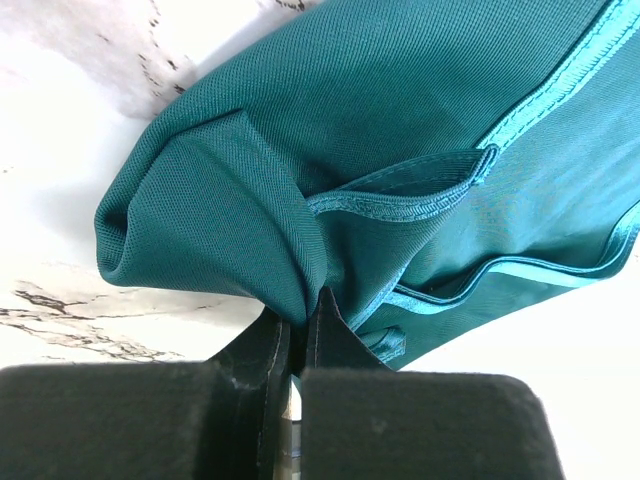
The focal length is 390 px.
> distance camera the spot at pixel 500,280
Roughly 8.4 inches
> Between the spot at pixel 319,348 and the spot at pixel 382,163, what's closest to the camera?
The spot at pixel 319,348
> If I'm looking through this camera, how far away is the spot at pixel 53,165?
Roughly 3.4 inches
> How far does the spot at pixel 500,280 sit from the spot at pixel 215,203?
Roughly 6.8 inches
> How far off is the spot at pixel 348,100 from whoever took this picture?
Roughly 3.7 inches
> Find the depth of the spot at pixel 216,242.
Roughly 3.9 inches
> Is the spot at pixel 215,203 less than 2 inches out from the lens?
No
